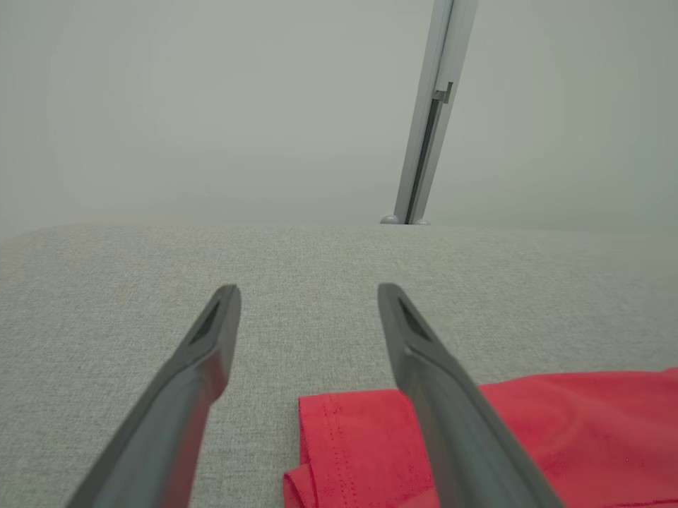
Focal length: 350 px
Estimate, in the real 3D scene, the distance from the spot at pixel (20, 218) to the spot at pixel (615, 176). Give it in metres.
1.268 m
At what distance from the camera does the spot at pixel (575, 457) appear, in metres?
0.179 m
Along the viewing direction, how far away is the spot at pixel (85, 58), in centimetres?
55.9 cm
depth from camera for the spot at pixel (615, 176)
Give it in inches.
29.3 in
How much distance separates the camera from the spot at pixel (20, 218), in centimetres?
68.7 cm
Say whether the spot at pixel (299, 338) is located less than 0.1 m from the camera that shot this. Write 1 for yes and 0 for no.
0
